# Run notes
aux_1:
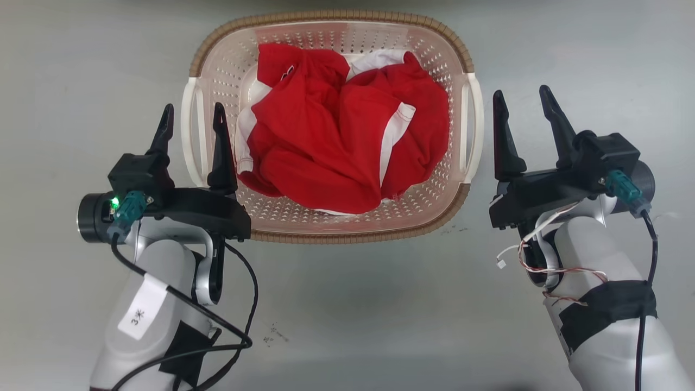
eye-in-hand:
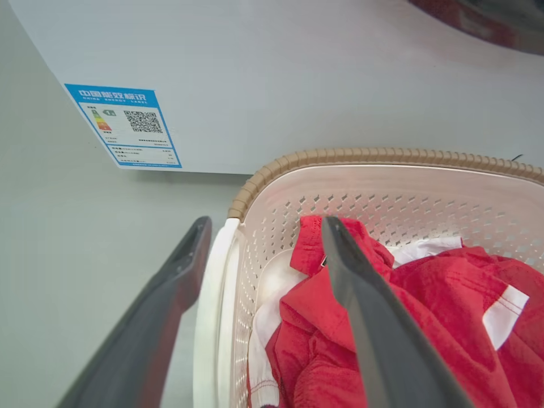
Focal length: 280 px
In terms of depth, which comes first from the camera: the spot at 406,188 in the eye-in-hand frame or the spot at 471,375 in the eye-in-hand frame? the spot at 471,375 in the eye-in-hand frame
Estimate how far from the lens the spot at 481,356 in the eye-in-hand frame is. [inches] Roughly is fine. 7 inches
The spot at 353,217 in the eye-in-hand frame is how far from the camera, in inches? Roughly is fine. 10 inches
